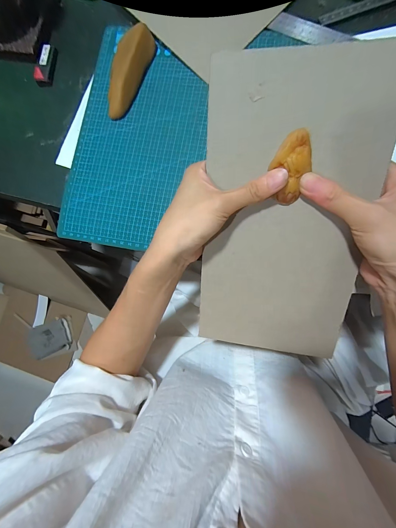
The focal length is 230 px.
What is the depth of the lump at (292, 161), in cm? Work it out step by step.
Endpoints: (307, 130), (275, 199)
True size ≈ 6.4 cm
Size in pixels = √((307 - 275)² + (199 - 130)²) = 76 px
Distance = focal length · true size / size in pixels = 230 · 6.4 / 76 = 19.4 cm
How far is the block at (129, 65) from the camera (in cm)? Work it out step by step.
Endpoints: (149, 29), (109, 116)
True size ≈ 12.1 cm
Size in pixels = √((149 - 109)² + (116 - 29)²) = 96 px
Distance = focal length · true size / size in pixels = 230 · 12.1 / 96 = 29.0 cm
